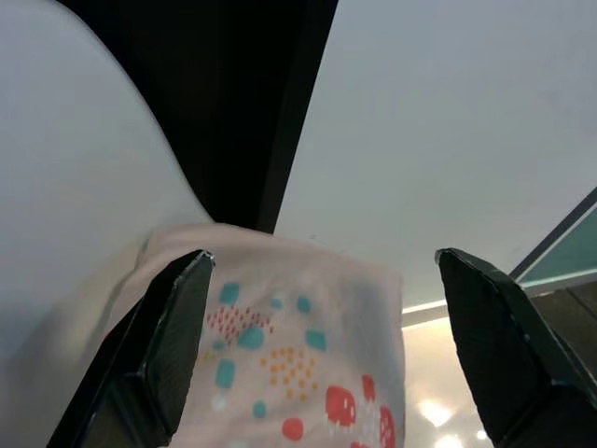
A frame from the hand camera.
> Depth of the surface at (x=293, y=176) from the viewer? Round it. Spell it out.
Fifty-nine centimetres.
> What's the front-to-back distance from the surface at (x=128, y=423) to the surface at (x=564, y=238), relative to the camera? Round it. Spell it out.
Ninety-nine centimetres.
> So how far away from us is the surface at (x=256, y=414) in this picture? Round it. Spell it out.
Thirty-three centimetres.
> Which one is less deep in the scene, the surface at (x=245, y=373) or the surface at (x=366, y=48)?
The surface at (x=245, y=373).
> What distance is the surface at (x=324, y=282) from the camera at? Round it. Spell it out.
Forty-nine centimetres.
